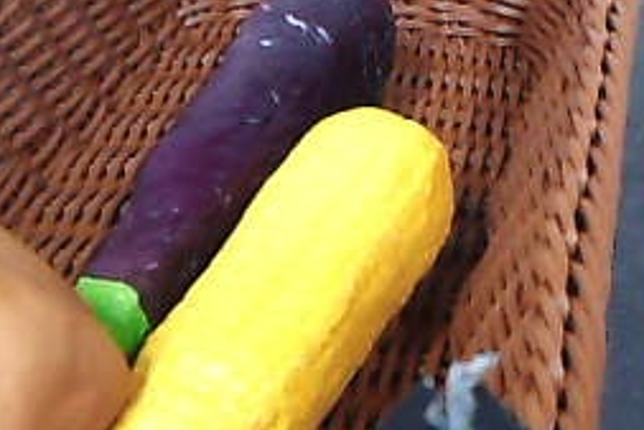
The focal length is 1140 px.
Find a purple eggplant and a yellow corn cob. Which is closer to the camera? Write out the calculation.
Purple eggplant: pixel (309, 54), depth ≈ 30.9 cm
Yellow corn cob: pixel (248, 365), depth ≈ 21.9 cm
Depths: 21.9 < 30.9
Answer: yellow corn cob
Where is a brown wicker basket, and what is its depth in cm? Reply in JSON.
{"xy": [11, 92], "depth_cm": 32.5}
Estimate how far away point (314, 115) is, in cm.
30.3
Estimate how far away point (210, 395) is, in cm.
21.3
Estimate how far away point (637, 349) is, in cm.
29.6
